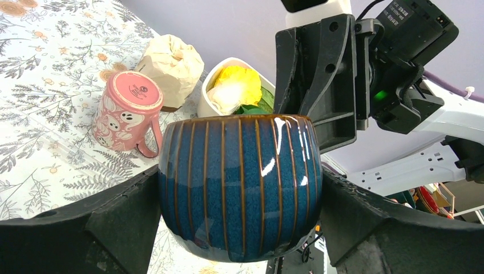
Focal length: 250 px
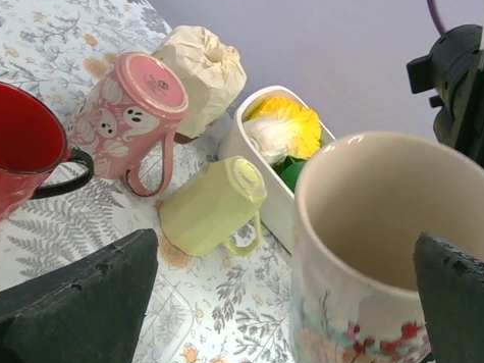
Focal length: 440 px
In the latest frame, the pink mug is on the left.
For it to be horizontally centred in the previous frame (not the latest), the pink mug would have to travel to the right.
